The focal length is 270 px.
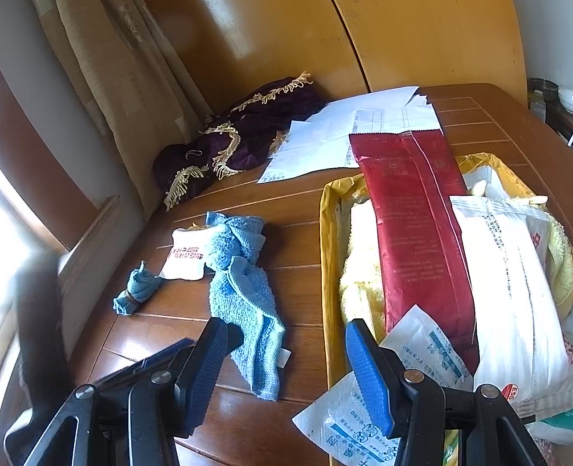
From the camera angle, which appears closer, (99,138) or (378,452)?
(378,452)

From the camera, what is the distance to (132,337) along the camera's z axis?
0.955 ft

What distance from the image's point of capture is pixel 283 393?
0.592ft

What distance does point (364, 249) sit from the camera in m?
0.183

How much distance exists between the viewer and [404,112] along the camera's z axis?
1.410ft

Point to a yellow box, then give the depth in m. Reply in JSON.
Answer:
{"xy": [328, 284], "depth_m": 0.179}

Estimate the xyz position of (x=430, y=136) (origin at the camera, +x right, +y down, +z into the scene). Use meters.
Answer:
(0.124, -0.085, 0.204)

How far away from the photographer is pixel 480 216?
12.5 centimetres

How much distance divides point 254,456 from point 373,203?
202 mm

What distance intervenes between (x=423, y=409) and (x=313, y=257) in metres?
0.214

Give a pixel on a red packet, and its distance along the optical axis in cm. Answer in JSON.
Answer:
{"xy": [415, 235], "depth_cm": 15.7}

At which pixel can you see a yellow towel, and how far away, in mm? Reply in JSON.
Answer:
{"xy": [359, 275], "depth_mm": 173}

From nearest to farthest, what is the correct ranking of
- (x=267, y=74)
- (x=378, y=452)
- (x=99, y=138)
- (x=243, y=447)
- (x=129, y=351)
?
(x=378, y=452) < (x=243, y=447) < (x=129, y=351) < (x=99, y=138) < (x=267, y=74)

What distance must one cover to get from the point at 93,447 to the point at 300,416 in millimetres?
97

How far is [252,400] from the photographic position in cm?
18.4

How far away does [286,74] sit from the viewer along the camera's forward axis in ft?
1.904

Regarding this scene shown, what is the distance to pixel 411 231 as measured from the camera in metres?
0.159

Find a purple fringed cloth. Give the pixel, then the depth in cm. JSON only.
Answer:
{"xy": [241, 132], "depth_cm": 49.3}

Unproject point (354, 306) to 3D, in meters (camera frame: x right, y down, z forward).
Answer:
(0.041, 0.044, 0.159)

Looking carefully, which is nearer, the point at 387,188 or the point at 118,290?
the point at 387,188

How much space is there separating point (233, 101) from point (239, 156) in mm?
269
